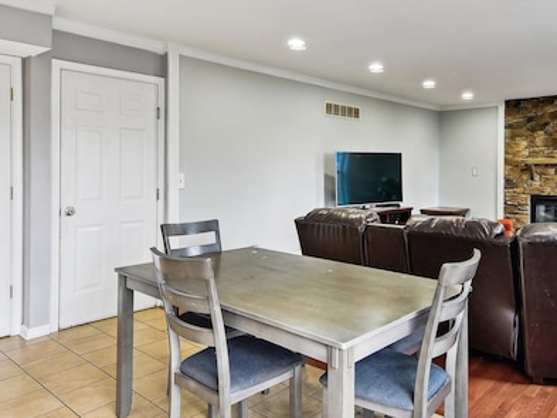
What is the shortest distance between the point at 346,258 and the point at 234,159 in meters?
1.87

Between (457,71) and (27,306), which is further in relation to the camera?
(457,71)

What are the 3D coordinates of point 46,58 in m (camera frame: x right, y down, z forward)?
(-1.72, -1.13, 3.58)

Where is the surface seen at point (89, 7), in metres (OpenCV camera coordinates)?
(-1.30, -1.41, 3.29)

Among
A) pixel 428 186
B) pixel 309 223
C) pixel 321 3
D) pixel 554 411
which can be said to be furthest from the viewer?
pixel 428 186

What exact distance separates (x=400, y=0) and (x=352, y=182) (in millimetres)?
3205

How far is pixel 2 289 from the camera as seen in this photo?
3.69 meters

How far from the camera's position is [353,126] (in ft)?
20.3

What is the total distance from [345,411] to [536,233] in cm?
167

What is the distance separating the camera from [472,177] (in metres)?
7.51

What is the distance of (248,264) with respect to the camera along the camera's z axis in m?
2.57

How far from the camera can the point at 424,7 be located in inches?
118

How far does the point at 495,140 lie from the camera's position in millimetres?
7168

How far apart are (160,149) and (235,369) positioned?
8.97 ft

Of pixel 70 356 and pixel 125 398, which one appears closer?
pixel 125 398

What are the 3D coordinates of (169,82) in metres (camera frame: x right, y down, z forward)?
(-0.97, -1.15, 4.22)

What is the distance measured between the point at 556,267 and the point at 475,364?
0.92 metres

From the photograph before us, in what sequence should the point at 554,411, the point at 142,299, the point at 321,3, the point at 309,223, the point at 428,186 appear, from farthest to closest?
the point at 428,186 → the point at 142,299 → the point at 309,223 → the point at 321,3 → the point at 554,411

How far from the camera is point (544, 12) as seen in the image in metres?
2.95

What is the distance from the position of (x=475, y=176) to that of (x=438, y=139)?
0.94 m

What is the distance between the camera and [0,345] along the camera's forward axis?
142 inches

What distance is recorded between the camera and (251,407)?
2.59m
